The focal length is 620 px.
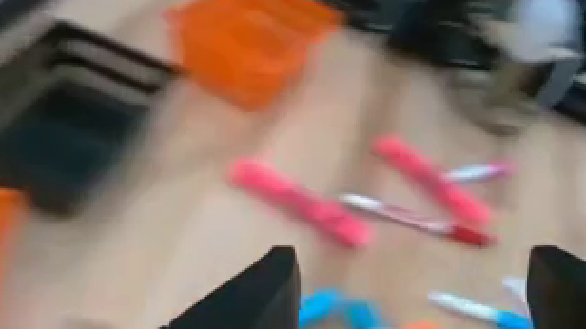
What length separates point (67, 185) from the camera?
41.1 cm

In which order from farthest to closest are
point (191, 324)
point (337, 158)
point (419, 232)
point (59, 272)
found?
point (337, 158) > point (419, 232) > point (59, 272) > point (191, 324)

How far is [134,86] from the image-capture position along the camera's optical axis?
0.53 m

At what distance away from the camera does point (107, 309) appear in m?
0.41

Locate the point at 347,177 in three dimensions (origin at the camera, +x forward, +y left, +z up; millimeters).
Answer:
(553, -50, -12)

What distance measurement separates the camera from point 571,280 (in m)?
0.09

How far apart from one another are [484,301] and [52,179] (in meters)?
0.33

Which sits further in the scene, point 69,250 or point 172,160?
point 172,160

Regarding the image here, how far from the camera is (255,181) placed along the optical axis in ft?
1.67

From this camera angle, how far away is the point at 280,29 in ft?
2.22

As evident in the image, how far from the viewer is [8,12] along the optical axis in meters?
0.57

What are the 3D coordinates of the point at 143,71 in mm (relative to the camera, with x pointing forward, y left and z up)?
(520, 120, 76)

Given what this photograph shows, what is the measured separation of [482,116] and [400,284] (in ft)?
0.87

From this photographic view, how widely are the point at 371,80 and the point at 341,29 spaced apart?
0.318ft

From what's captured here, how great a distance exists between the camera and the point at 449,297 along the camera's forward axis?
0.48 m

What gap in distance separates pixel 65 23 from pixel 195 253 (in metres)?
0.22

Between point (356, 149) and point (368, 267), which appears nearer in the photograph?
point (368, 267)

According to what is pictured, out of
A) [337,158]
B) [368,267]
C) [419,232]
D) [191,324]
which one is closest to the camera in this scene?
[191,324]

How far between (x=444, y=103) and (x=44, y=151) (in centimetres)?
40.9

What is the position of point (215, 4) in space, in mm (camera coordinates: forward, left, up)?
(631, 75, 160)

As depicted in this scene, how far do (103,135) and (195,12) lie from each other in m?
0.16

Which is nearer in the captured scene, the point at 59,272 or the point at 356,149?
the point at 59,272

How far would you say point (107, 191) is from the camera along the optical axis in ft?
1.56
